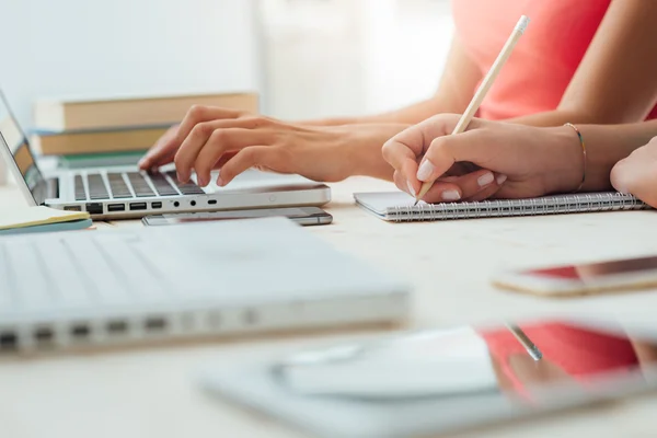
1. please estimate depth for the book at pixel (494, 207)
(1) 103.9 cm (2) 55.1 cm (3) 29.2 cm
1
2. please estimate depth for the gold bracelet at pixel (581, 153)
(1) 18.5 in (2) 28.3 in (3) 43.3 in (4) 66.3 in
3
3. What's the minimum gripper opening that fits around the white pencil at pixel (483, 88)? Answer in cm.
0.7 cm.
